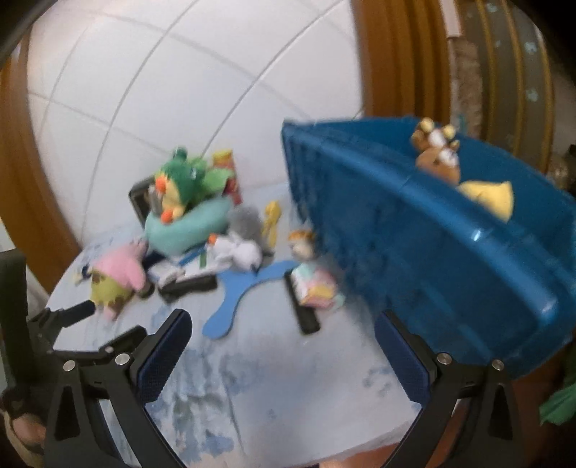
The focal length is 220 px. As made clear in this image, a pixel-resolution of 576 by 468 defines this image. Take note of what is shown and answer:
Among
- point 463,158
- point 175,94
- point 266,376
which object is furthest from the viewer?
point 175,94

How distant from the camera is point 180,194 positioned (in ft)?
1.497

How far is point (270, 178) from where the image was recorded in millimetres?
885

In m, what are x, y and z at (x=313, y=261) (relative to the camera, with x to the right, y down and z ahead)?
(0.067, 0.036, 0.515)

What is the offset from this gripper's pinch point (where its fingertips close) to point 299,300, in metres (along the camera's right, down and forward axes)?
(0.026, 0.059, 0.254)

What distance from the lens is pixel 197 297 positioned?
0.465 metres

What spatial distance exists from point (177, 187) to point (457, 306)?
0.522 m

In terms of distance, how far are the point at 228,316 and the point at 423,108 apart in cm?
104.2

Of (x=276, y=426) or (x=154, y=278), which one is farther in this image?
(x=154, y=278)

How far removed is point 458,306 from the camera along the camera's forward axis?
5.48 inches

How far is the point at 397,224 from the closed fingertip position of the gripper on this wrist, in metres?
0.139

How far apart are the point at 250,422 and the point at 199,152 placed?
2.736 feet

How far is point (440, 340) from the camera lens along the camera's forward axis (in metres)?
0.167

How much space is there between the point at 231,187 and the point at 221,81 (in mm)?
402

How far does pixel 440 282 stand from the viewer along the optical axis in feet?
0.512

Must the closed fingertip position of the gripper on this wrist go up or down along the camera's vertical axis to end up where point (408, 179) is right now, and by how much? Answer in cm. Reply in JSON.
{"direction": "up", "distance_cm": 9.8}

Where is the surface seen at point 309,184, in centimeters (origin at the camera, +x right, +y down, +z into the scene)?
(4.4, -10.9, 38.4)

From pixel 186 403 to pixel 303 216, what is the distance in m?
0.442

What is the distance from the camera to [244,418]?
0.262 meters

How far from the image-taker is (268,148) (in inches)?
31.80

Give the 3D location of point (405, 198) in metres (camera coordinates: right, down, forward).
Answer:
(0.106, -0.042, 0.172)

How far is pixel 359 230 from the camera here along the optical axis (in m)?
0.271

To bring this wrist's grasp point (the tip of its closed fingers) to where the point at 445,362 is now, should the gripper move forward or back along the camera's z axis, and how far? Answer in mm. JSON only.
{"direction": "back", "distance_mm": 71}

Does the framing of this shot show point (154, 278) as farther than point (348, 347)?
Yes

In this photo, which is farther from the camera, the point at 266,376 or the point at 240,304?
the point at 240,304

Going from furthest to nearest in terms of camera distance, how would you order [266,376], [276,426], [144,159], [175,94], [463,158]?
[144,159], [175,94], [463,158], [266,376], [276,426]

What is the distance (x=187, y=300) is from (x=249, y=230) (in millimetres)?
218
